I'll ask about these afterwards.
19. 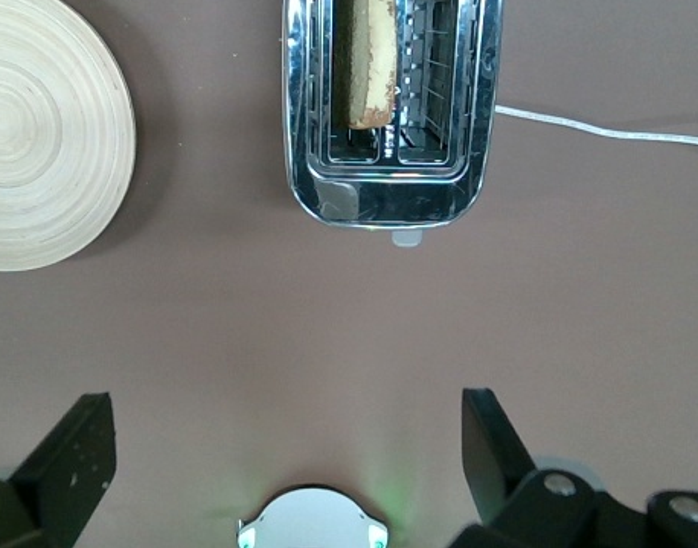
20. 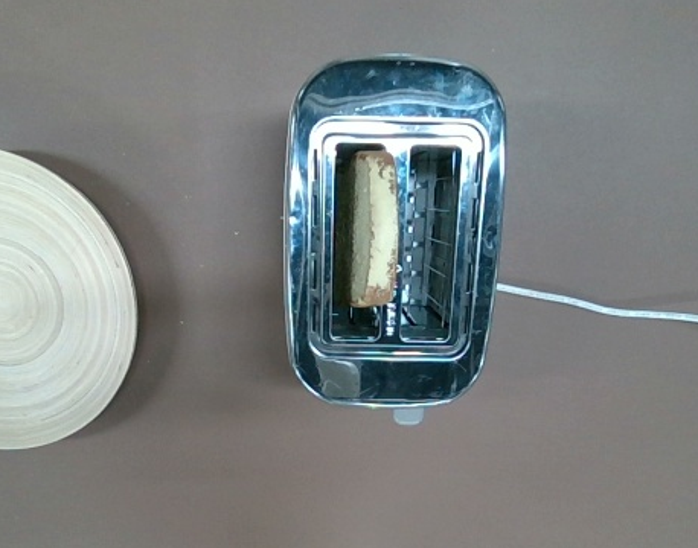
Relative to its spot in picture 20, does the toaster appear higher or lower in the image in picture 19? Higher.
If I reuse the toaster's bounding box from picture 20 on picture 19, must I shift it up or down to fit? Up.
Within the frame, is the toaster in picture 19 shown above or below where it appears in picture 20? Above.
